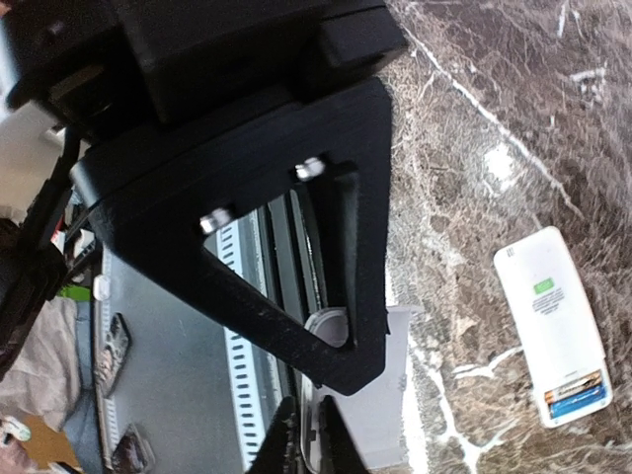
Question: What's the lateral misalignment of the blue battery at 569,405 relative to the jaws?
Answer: Right: 17.8 centimeters

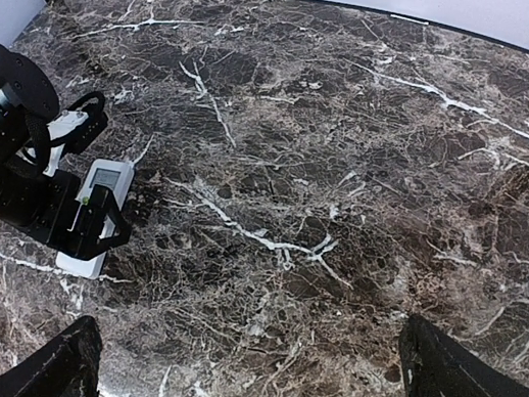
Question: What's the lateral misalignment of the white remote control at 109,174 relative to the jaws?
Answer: Left: 16.6 centimeters

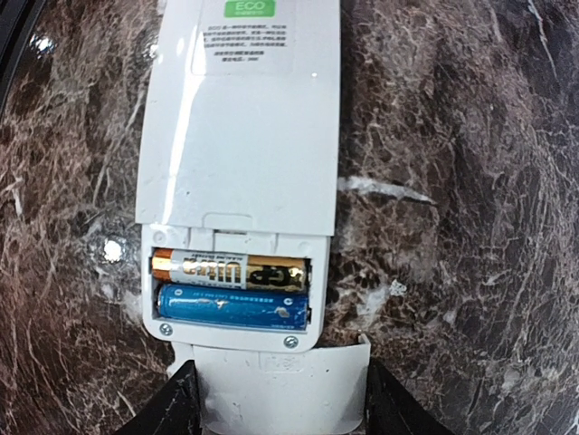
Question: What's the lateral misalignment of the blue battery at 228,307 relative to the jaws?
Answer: Left: 1.5 centimeters

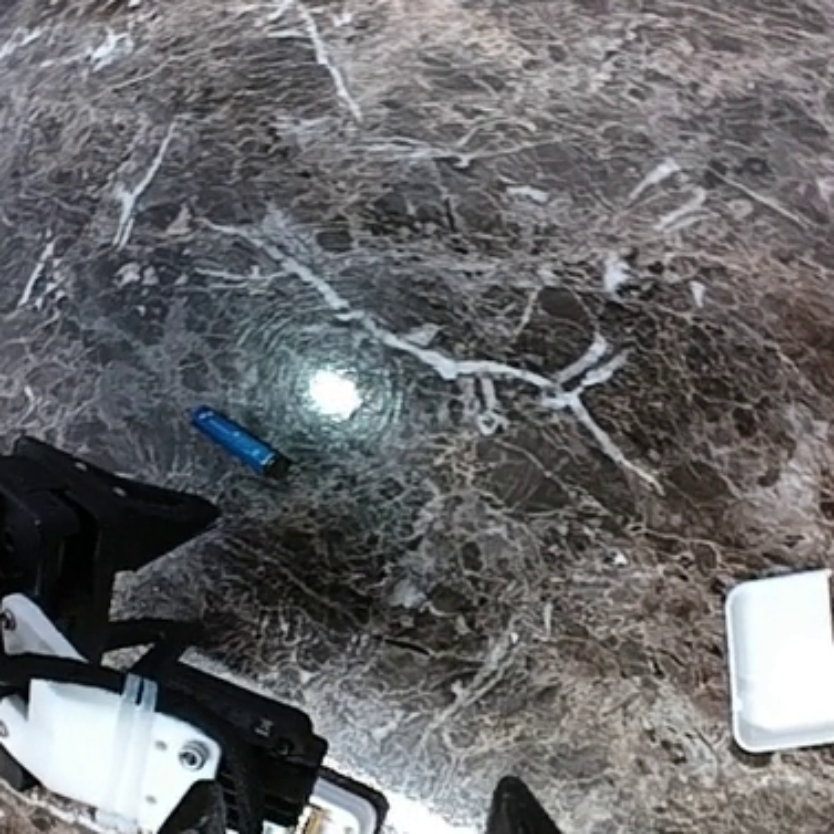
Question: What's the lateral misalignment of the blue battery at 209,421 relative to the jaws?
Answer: Left: 6.0 centimeters

